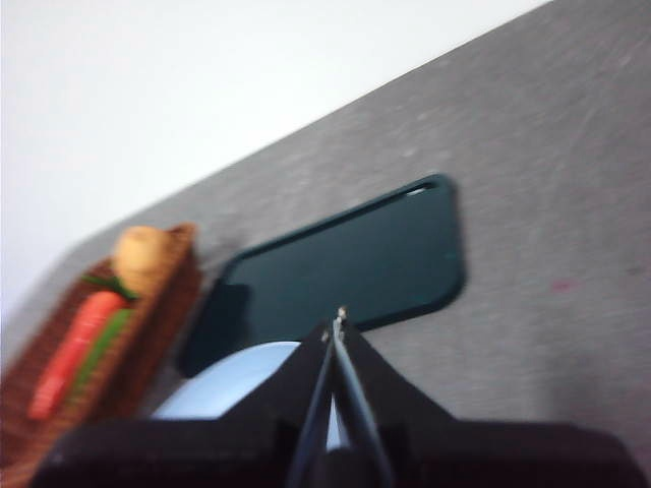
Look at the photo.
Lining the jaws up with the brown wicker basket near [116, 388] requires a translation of 6.8 inches left and 6.6 inches down.
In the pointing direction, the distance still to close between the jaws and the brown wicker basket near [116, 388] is 7.6 inches.
